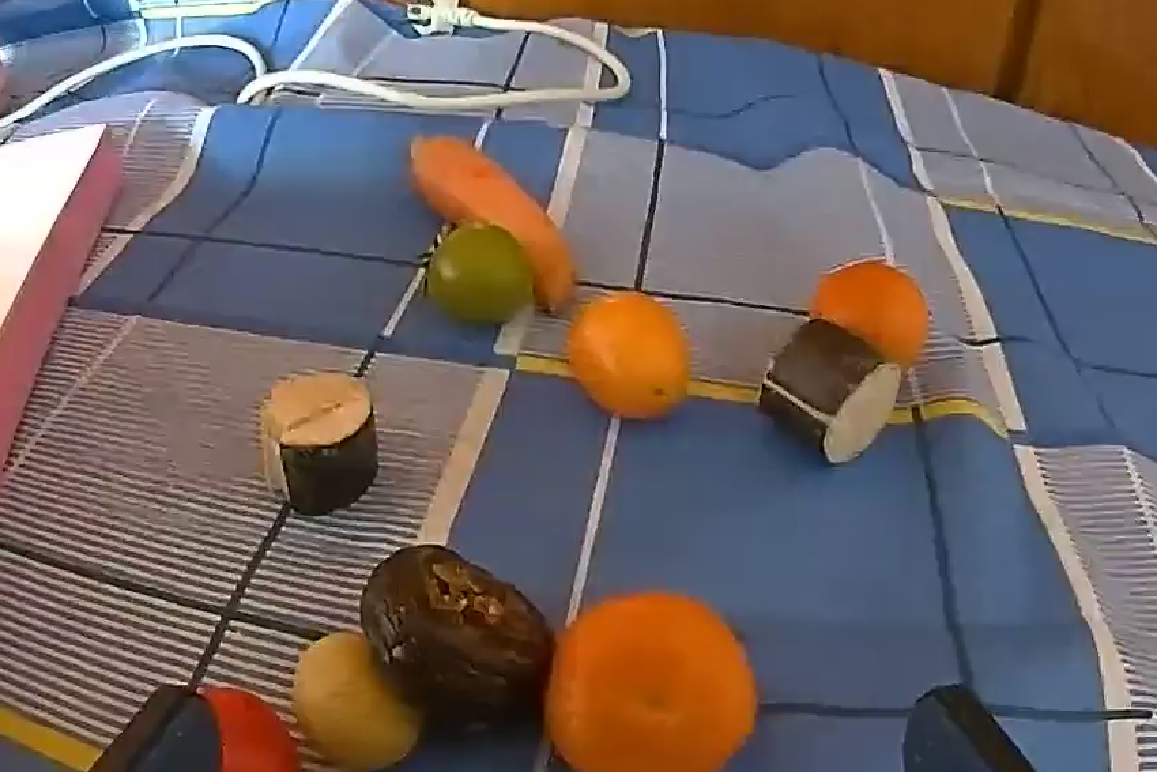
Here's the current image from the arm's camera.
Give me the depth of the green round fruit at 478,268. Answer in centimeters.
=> 26.0 cm
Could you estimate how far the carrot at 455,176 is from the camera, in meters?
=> 0.302 m
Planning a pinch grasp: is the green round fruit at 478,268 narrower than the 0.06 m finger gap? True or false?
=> true
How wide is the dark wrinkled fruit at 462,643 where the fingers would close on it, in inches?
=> 1.7 in
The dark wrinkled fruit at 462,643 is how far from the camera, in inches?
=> 5.9 in
